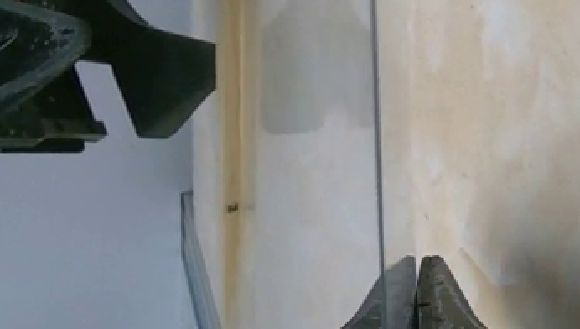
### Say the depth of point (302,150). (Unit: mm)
Approximately 287 mm.

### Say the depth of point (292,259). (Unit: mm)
Approximately 319 mm.

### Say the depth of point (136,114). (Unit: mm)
Approximately 423 mm.

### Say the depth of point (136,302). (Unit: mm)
Approximately 794 mm.

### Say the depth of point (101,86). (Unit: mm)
Approximately 650 mm.

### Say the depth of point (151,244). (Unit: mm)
Approximately 762 mm.

